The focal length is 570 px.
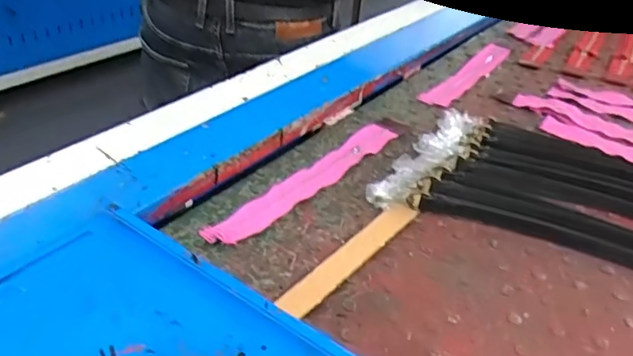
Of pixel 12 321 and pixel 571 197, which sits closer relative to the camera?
pixel 12 321

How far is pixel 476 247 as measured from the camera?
49.8 centimetres

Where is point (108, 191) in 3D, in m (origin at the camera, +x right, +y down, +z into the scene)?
(-0.172, 0.011, 0.471)

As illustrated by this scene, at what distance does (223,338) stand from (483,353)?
0.18 meters

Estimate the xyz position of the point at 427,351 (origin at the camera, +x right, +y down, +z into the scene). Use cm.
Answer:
(7.8, 12.2, 39.8)

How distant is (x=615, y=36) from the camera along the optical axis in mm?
998

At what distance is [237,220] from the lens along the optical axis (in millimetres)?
494

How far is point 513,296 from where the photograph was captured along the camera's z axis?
1.478ft

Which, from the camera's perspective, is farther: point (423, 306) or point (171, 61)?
point (171, 61)

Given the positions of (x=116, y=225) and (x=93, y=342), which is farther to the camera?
(x=116, y=225)

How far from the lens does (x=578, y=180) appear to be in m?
0.59

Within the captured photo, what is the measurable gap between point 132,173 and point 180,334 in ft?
0.62

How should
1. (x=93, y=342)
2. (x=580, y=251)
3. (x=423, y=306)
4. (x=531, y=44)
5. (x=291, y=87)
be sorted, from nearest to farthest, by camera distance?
1. (x=93, y=342)
2. (x=423, y=306)
3. (x=580, y=251)
4. (x=291, y=87)
5. (x=531, y=44)

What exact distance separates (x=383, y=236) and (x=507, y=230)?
12.0 centimetres

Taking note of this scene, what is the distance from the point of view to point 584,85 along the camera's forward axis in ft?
2.68

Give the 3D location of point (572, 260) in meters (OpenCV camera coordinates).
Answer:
(0.224, 0.072, 0.497)

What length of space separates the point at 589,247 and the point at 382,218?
188mm

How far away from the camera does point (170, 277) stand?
1.305 feet

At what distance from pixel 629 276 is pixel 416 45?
1.583 ft

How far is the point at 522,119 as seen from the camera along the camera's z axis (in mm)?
716

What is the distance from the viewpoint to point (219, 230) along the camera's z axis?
479 millimetres

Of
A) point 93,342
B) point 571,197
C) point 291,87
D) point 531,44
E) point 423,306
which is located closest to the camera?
point 93,342

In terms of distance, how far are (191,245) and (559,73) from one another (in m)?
0.65
